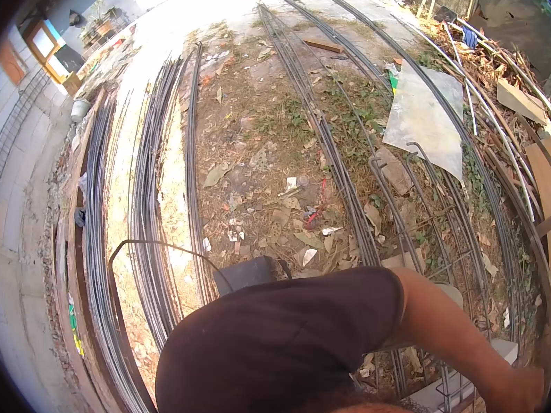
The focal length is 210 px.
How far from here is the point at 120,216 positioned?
1.01m

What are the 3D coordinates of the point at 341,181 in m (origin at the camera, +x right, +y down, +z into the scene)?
(0.256, -0.097, 0.806)

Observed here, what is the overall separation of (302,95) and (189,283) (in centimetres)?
103.1

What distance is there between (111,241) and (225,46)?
5.109 feet

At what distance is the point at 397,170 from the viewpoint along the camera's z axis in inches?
29.55

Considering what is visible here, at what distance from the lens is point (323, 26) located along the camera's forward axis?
1164mm

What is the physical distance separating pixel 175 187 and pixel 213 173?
0.769 feet

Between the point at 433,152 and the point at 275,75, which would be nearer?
the point at 433,152

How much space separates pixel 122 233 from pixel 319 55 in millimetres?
1550

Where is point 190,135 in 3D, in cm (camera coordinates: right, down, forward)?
(-46.3, -37.6, 104.5)

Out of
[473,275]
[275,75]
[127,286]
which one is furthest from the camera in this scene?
[275,75]

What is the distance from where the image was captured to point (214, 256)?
0.86 meters

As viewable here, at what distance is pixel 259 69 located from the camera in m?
1.09

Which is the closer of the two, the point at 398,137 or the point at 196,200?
the point at 398,137

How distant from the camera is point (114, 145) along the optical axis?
1.22m

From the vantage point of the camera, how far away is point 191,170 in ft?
3.19

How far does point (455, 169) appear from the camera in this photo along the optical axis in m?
0.69

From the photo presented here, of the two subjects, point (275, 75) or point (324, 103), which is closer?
point (324, 103)

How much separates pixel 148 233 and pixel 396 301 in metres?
1.03

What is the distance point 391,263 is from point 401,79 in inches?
38.40

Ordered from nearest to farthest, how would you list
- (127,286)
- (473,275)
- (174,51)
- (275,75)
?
(473,275), (127,286), (275,75), (174,51)

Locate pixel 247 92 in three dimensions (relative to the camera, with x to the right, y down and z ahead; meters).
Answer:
(-0.160, -0.620, 1.043)

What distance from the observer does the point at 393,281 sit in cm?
22.2
